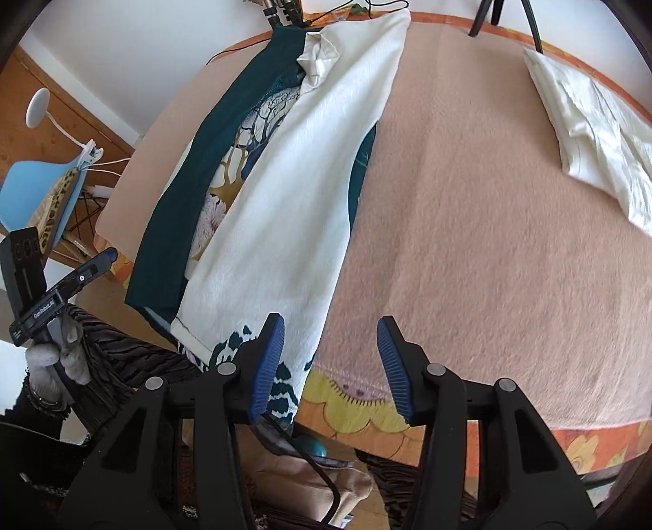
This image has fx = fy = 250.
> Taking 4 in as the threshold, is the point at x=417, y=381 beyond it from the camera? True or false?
false
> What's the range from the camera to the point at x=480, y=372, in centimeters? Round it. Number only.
12
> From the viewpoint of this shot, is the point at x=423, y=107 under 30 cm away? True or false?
true
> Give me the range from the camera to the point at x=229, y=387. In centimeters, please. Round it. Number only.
7
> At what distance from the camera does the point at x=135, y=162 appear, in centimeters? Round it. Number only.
39
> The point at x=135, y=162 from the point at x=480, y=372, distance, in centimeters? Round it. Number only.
64
